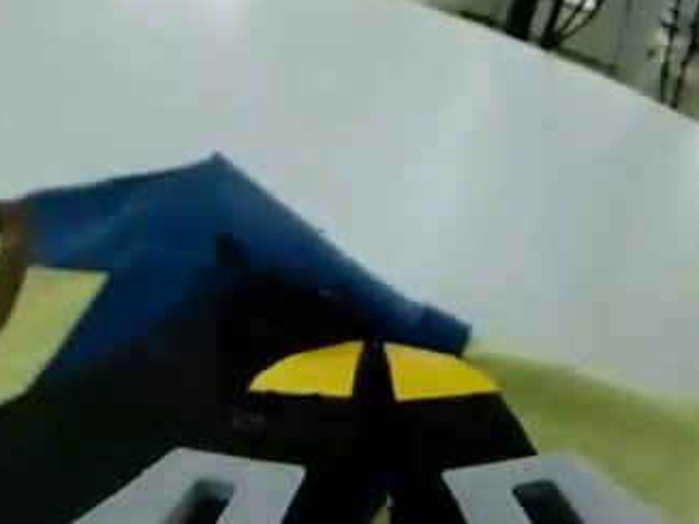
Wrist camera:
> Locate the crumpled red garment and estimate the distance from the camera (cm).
crumpled red garment not found
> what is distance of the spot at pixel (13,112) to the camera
23.1cm
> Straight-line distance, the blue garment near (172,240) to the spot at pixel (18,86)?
21.0cm
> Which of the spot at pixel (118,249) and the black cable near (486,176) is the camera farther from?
no black cable in this image
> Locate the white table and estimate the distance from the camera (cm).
(313,60), 30.2cm
